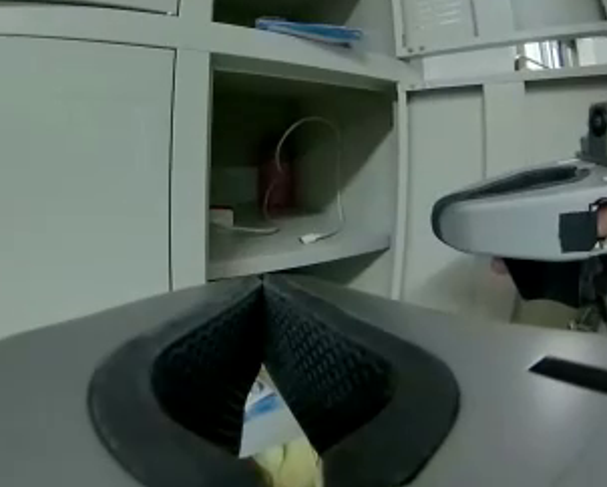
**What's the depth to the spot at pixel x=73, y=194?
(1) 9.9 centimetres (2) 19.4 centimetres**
2

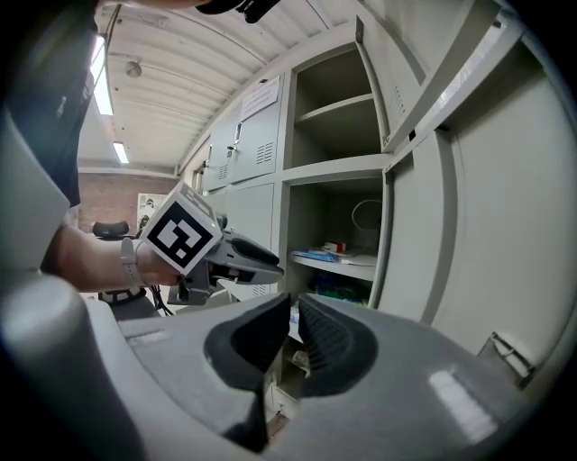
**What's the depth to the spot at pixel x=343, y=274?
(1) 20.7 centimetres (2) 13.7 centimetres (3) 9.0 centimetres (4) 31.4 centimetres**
4

